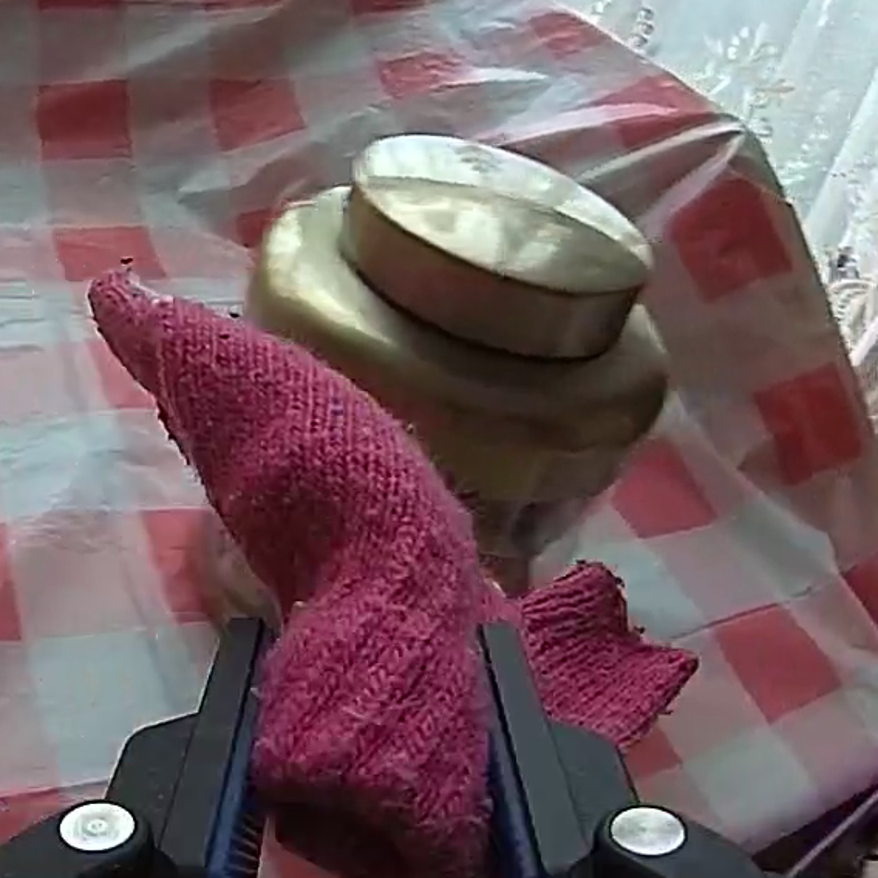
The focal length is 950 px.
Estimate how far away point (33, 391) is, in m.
0.41
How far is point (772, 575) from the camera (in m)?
0.44
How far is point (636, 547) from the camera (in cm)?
43.1
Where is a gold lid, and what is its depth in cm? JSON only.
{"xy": [470, 238], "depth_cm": 25.4}
